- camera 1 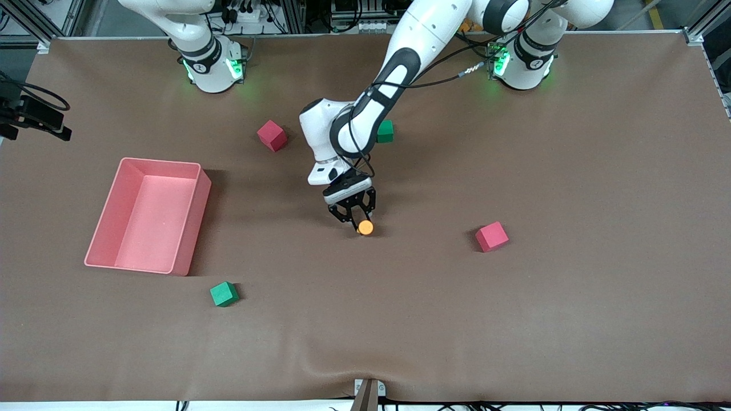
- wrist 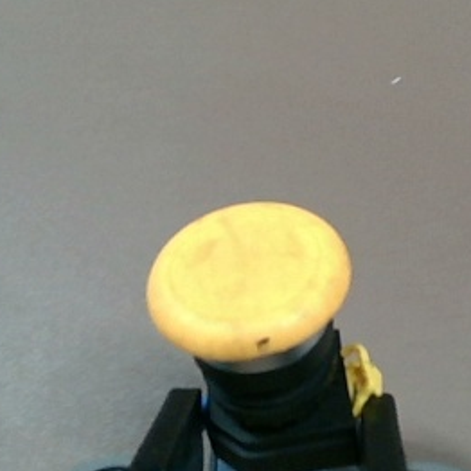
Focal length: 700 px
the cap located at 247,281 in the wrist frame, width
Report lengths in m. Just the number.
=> 0.037
